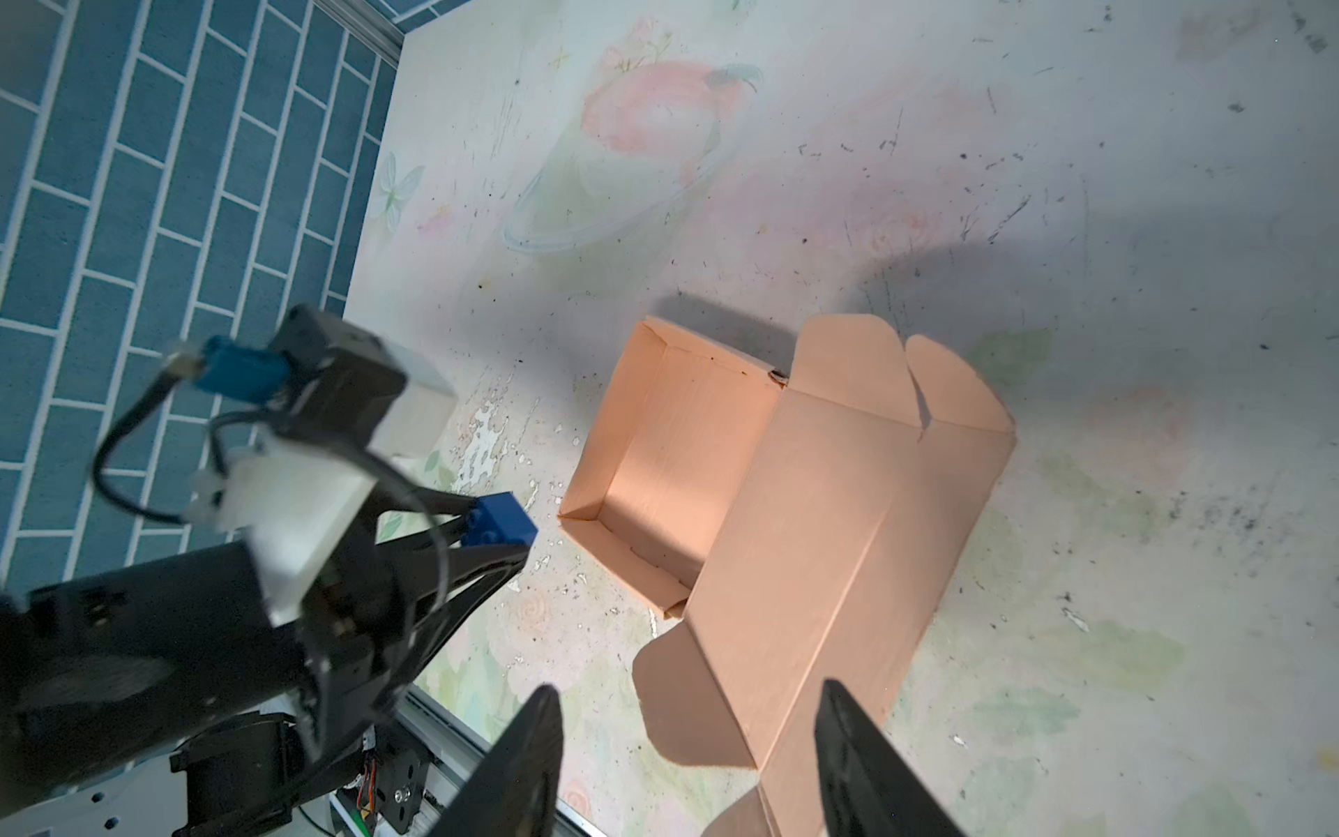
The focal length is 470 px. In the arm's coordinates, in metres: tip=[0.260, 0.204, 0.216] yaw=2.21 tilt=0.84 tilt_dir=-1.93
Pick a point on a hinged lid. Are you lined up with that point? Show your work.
Hinged lid: at (834, 522)
Going straight down, the gripper lands at: (815, 629)
Offset right in the image ≈ 0.009 m
Offset up in the image ≈ 0.038 m
Image right, in the arm's axes = (cos(yaw), sin(yaw)) = (cos(2.21), sin(2.21)) = (-0.597, 0.803)
Image up, in the arm's axes = (-sin(yaw), cos(yaw)) = (-0.803, -0.597)
Move = offset right × image right + offset up × image up = 0.009 × (-0.597, 0.803) + 0.038 × (-0.803, -0.597) = (-0.036, -0.015) m
Target = tip + move = (0.260, 0.204) + (-0.036, -0.015) = (0.224, 0.189) m
Length of the move = √((-0.036)² + (-0.015)²) = 0.039 m
Lined up (within 0.02 m)? 0.039 ≥ 0.02, so no
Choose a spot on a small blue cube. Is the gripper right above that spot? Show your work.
Small blue cube: at (500, 517)
Going straight down, the gripper lands at: (815, 629)
Offset right in the image ≈ -0.157 m
Offset up in the image ≈ 0.044 m
Image right, in the arm's axes = (cos(yaw), sin(yaw)) = (cos(2.21), sin(2.21)) = (-0.597, 0.803)
Image up, in the arm's axes = (-sin(yaw), cos(yaw)) = (-0.803, -0.597)
Move = offset right × image right + offset up × image up = -0.157 × (-0.597, 0.803) + 0.044 × (-0.803, -0.597) = (0.058, -0.152) m
Target = tip + move = (0.260, 0.204) + (0.058, -0.152) = (0.318, 0.052) m
Length of the move = √(0.058² + (-0.152)²) = 0.163 m
Lined up (within 0.02 m)? 0.163 ≥ 0.02, so no
